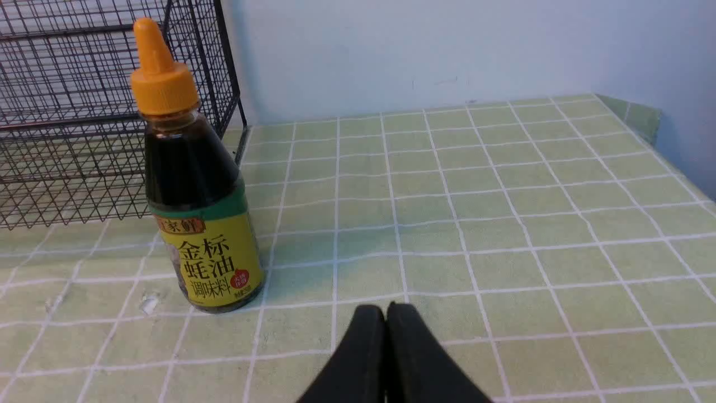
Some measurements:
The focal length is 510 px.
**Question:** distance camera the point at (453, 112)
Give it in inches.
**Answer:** ~22.8 inches

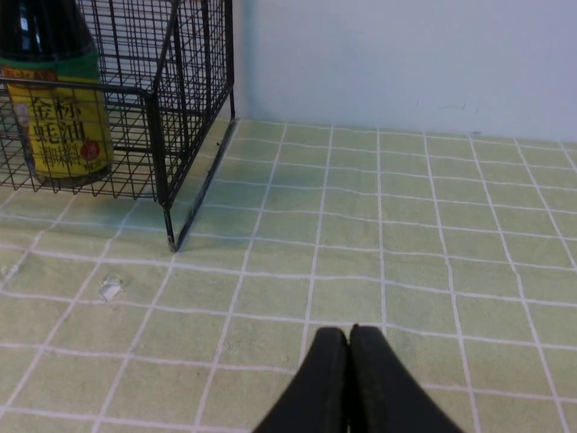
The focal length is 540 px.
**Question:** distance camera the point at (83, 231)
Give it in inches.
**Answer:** ~16.6 inches

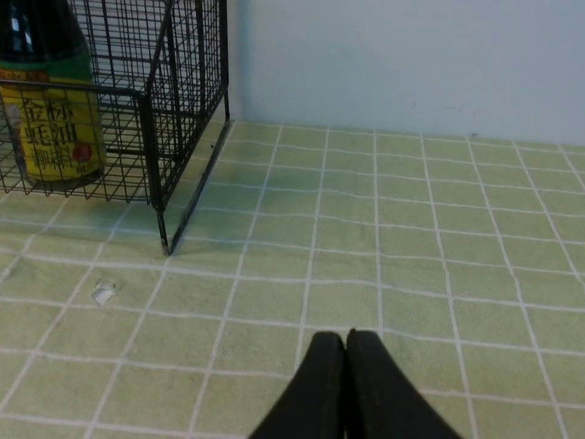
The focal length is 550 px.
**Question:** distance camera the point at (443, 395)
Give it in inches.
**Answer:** ~11.9 inches

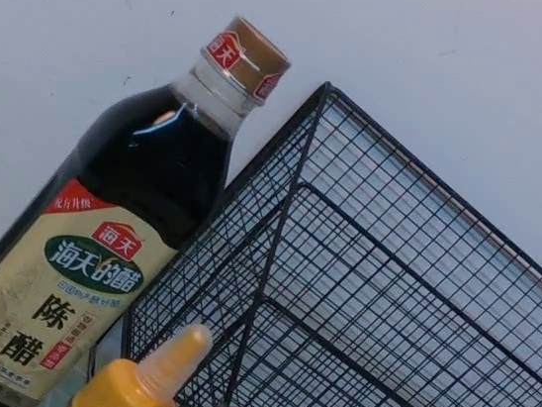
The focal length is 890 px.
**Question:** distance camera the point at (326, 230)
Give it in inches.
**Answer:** ~23.6 inches

